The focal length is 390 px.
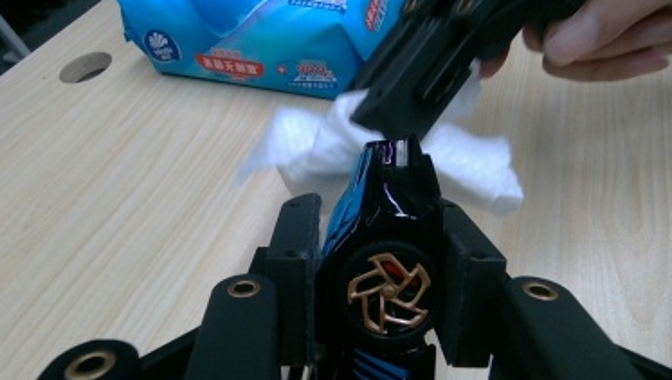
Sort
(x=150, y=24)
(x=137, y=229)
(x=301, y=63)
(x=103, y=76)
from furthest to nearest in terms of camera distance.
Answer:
1. (x=103, y=76)
2. (x=150, y=24)
3. (x=301, y=63)
4. (x=137, y=229)

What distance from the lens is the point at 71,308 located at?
215 mm

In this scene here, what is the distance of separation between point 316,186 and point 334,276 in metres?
0.059

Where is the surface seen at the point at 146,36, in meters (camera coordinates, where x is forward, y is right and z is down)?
(0.311, -0.150, -0.121)

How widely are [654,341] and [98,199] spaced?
1.057ft

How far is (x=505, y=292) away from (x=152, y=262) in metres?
0.212

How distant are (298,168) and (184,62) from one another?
0.232 m

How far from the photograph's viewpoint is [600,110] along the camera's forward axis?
25.8cm

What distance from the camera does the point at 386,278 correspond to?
7.5cm

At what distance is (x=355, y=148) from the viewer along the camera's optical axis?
123 mm

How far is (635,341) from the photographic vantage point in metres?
0.172

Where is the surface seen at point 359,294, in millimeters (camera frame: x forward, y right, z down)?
(75, 5, 20)

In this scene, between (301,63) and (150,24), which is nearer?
(301,63)

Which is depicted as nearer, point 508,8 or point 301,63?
point 508,8

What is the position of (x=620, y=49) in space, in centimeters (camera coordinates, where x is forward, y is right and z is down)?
(15.7, 11.4, -5.6)

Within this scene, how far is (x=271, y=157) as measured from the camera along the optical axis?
13.4cm

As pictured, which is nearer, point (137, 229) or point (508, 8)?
point (508, 8)

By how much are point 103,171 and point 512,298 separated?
0.958 ft

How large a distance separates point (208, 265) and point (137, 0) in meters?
0.214

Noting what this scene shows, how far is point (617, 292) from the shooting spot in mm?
185

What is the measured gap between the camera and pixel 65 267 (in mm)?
232

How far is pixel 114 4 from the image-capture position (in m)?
0.448

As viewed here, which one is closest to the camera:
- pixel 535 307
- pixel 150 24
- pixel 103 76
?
pixel 535 307
